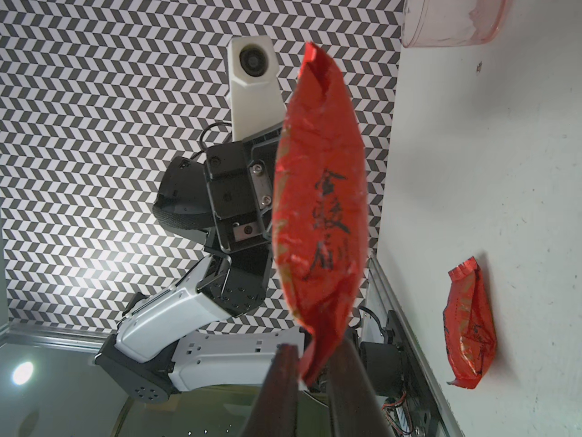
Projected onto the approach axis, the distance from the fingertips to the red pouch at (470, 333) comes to 9.7 cm.
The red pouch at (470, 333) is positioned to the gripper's right.
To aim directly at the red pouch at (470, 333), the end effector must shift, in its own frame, down.
